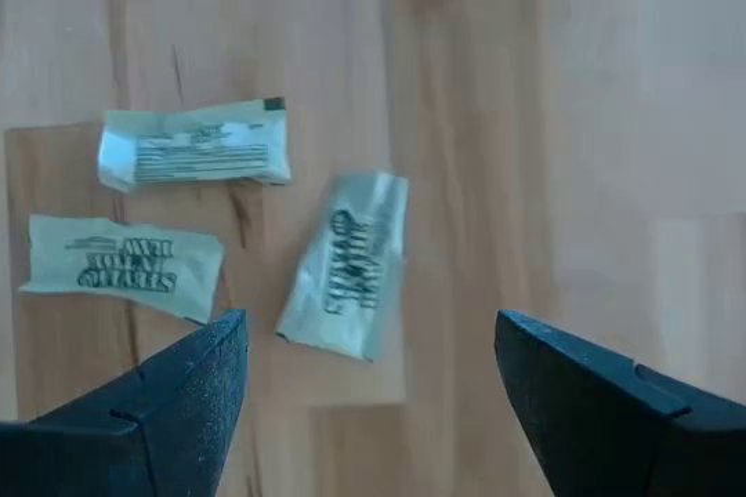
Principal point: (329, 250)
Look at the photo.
**Where in 3D space is the pale green sachet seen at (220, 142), relative to the camera? Use the camera axes x right, y down, z forward and give the answer in centimeters.**
(-3.7, -3.5, 14.6)

**Tell me the x, y and z of the thin packet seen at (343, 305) as seen from the camera, in centimeters, with x right, y down, z forward.**
(0.3, 1.8, 14.8)

